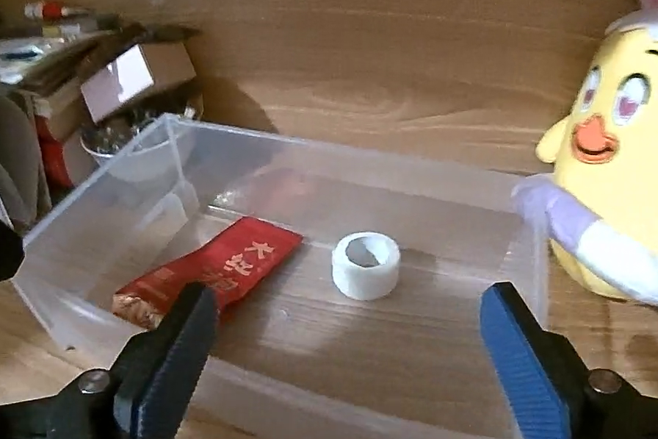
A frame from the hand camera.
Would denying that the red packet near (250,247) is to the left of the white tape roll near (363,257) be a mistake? Yes.
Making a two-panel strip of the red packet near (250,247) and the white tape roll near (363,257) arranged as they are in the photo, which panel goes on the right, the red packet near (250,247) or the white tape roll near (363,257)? The white tape roll.
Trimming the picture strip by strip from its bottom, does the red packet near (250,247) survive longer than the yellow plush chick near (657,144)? No.
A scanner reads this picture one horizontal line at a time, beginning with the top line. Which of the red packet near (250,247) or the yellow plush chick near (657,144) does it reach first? The yellow plush chick.
